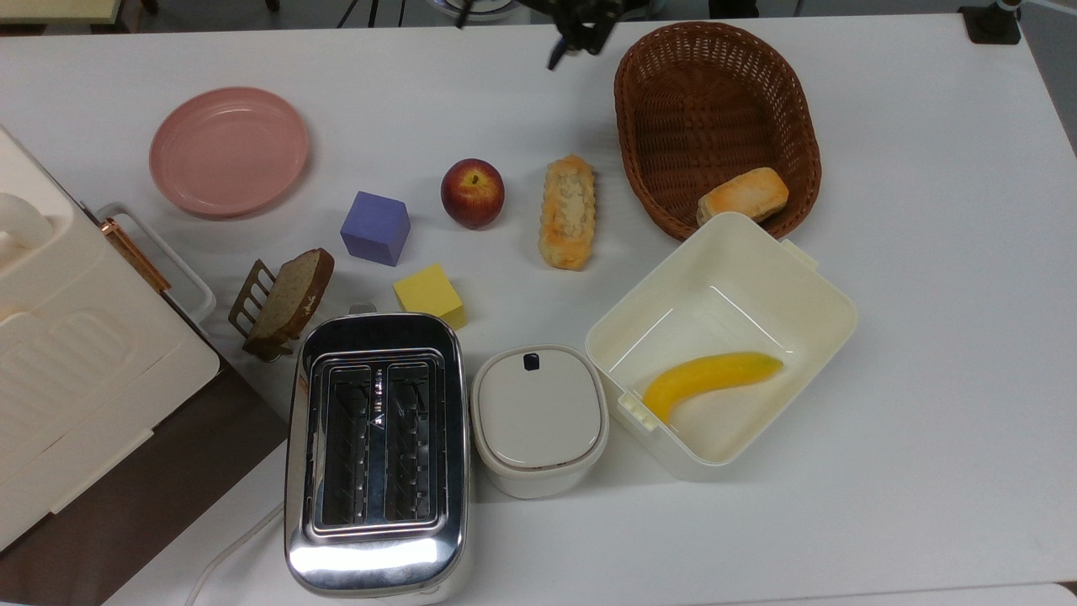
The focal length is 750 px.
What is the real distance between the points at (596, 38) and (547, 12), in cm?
4.9
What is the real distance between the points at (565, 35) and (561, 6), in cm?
3.6
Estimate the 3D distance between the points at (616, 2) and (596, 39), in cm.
3.9
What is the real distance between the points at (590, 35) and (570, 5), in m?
0.035
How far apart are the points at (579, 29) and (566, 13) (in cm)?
2.3
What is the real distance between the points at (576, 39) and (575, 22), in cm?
1.7
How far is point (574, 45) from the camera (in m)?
0.670
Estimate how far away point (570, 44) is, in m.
0.669
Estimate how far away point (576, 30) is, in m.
0.671
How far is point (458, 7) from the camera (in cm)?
66.5
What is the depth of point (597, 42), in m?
0.660
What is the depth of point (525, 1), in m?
0.637
